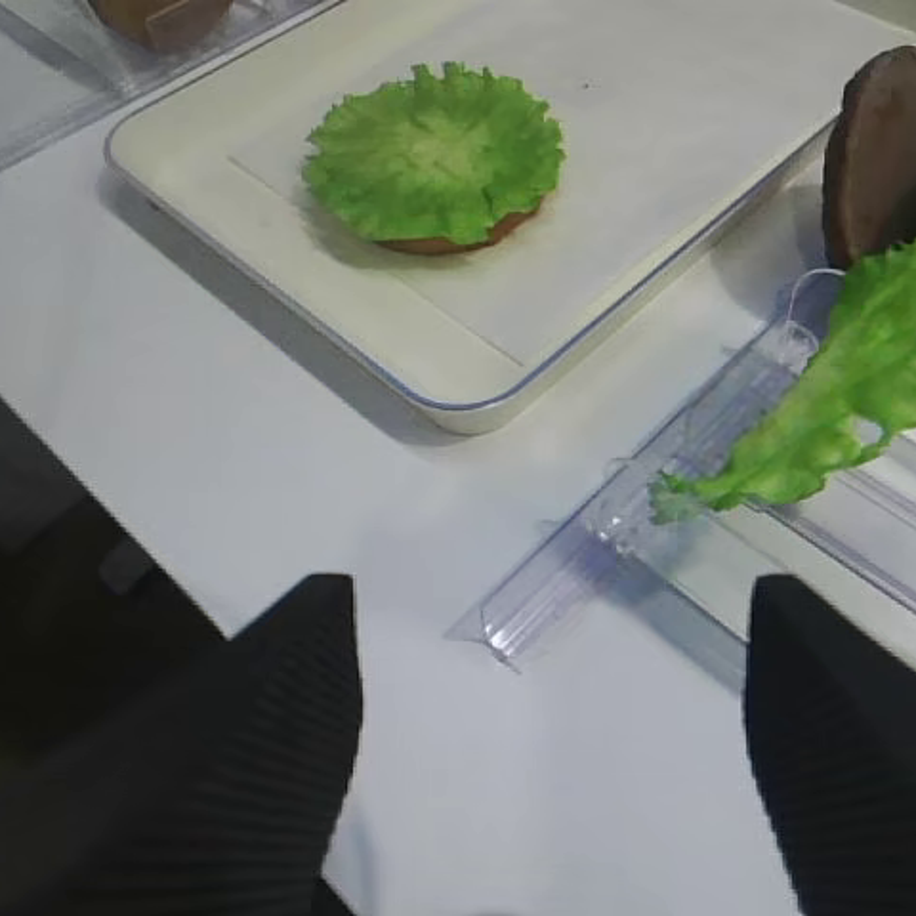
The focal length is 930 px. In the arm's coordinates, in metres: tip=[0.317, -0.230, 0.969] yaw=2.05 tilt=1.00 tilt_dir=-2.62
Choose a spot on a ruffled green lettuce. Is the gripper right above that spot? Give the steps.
Ruffled green lettuce: at (426, 157)
Spot straight below the gripper: (588, 876)
Gap right in the image ≈ -0.069 m
Gap up in the image ≈ 0.290 m
Image right, in the arm's axes = (cos(yaw), sin(yaw)) = (cos(2.05), sin(2.05)) = (-0.461, 0.887)
Image up, in the arm's axes = (-sin(yaw), cos(yaw)) = (-0.887, -0.461)
Move = gap right × image right + gap up × image up = -0.069 × (-0.461, 0.887) + 0.290 × (-0.887, -0.461) = (-0.225, -0.195) m
Goal = tip + move = (0.317, -0.230) + (-0.225, -0.195) = (0.092, -0.425) m
Length of the move = √((-0.225)² + (-0.195)²) = 0.298 m
Lined up (within 0.02 m)? 0.298 ≥ 0.02, so no
